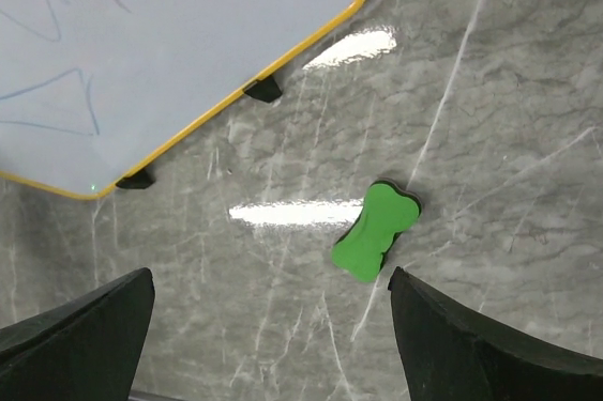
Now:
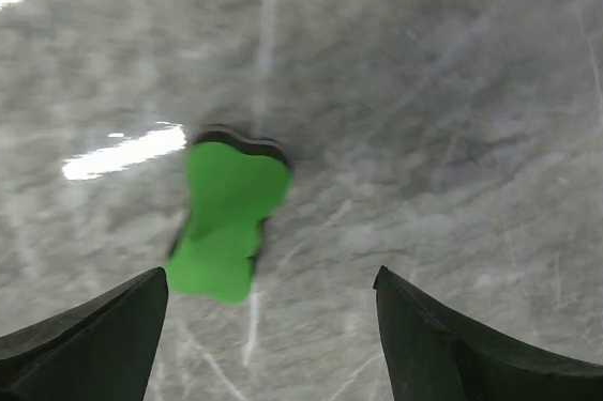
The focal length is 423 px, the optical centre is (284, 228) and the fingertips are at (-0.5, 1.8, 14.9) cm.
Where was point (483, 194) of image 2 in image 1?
[537, 260]
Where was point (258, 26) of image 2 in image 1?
[426, 136]
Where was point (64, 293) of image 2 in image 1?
[266, 252]
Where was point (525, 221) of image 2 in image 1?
[566, 289]
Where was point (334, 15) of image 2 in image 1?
[464, 139]
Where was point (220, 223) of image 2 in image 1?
[374, 229]
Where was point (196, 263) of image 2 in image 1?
[350, 250]
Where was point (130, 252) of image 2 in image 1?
[314, 237]
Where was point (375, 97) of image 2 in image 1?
[478, 185]
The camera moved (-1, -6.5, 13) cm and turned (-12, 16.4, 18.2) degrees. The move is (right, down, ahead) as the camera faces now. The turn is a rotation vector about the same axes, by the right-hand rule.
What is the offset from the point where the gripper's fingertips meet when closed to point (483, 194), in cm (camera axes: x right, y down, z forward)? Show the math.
Match in image 1: (537, 260)
Lens distortion: small
Corrected for the turn = (537, 260) rotated by (12, -16.4, -18.2) degrees = (383, 118)
Disparity in x = 383 - 483 = -100 px
Pixels from centre = 383 - 284 = 99 px
Depth = (focal length * move right - pixels from centre * move ahead) / disparity = (423 * (-1) - 99 * 13) / (-100) = (-423 - 1287) / (-100) = -1710 / (-100) = 17.1 cm
Right of the camera = (x - centre x) * depth / focal length = (483 - 284) * 17.1 / 423 = 8.0 cm
Down from the camera = (y - centre y) * depth / focal length = (194 - 228) * 17.1 / 423 = -1.4 cm
From the fingertips = (right, down, depth) - fingertips = (8.0, -1.4, 17.1) - (-0.5, 1.8, 14.9) = (8.5, -3.2, 2.2) cm
Between the fingers? no
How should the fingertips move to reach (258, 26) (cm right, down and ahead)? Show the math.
Match in image 1: (426, 136)
Lens distortion: small
Corrected for the turn = (426, 136) rotated by (12, -16.4, -18.2) degrees = (257, 22)
Disparity in y = 22 - 26 = -4 px, too small to triangulate
Depth by eye ~ 13.8 cm
Right of the camera = (x - centre x) * depth / focal length = (258 - 284) * 13.8 / 423 = -0.8 cm
Down from the camera = (y - centre y) * depth / focal length = (26 - 228) * 13.8 / 423 = -6.6 cm
From the fingertips = (right, down, depth) - fingertips = (-0.8, -6.6, 13.8) - (-0.5, 1.8, 14.9) = (-0.3, -8.4, -1.1) cm
Between the fingers? no
